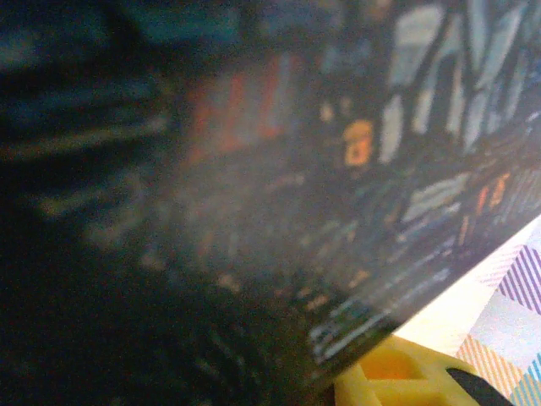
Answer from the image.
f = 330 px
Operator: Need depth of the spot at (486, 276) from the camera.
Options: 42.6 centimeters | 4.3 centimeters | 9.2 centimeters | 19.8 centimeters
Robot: 42.6 centimeters
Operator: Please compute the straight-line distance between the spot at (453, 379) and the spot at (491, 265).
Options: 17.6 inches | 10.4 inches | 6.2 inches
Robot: 17.6 inches
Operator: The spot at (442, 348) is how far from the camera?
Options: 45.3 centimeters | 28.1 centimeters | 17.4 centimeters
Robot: 45.3 centimeters
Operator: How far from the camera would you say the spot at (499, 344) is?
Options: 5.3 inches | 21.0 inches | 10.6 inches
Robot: 21.0 inches
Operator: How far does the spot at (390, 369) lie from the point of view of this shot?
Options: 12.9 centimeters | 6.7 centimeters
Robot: 6.7 centimeters
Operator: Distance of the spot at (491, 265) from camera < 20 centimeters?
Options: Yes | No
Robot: No
